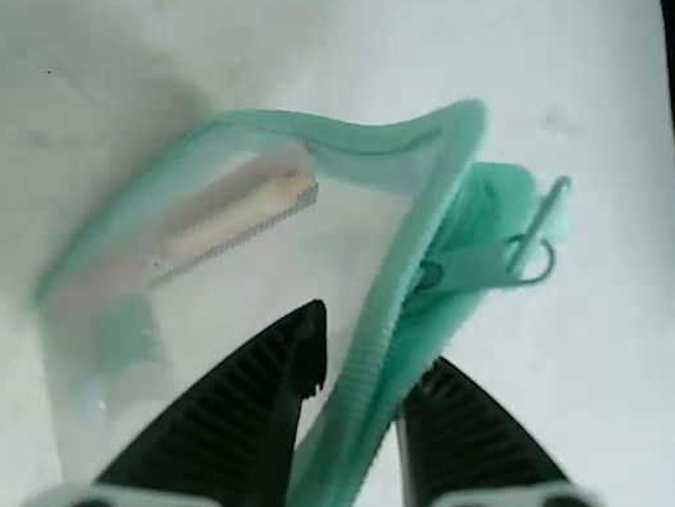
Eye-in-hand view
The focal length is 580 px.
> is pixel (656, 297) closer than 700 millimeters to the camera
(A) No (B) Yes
(B)
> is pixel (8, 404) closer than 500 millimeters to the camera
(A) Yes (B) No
(A)
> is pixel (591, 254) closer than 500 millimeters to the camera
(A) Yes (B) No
(A)
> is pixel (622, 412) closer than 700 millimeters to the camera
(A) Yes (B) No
(A)
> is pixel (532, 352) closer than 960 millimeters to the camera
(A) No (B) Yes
(B)
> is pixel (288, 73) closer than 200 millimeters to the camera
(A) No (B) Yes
(A)
